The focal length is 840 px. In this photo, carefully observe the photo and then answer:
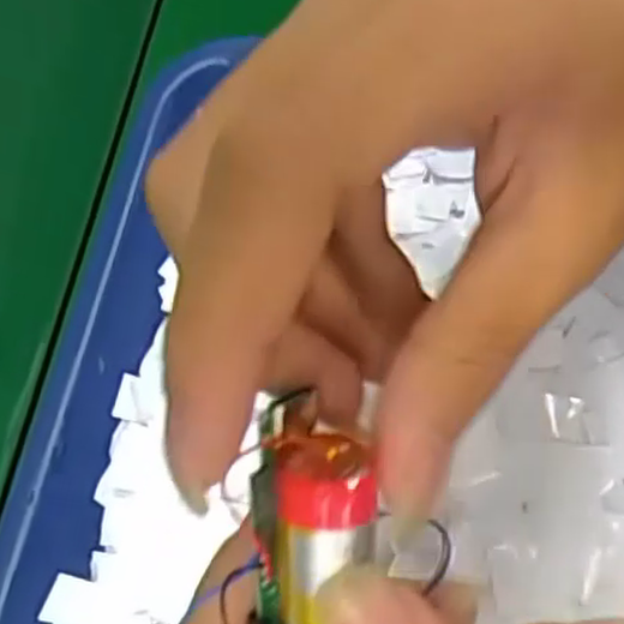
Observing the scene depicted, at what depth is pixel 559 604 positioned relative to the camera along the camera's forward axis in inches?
9.93

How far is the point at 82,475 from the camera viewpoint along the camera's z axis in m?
0.292

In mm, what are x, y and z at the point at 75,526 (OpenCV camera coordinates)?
(-77, 69, 291)

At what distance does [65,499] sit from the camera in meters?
0.289

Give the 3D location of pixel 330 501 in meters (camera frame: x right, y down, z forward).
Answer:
(0.003, 0.028, 0.127)

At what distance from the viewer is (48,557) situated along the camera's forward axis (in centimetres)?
28.4

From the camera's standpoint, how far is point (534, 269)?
144mm

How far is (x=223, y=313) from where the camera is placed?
0.112 meters

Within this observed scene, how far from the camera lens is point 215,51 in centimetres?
33.3

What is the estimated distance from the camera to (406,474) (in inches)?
5.31

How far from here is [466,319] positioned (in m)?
0.141
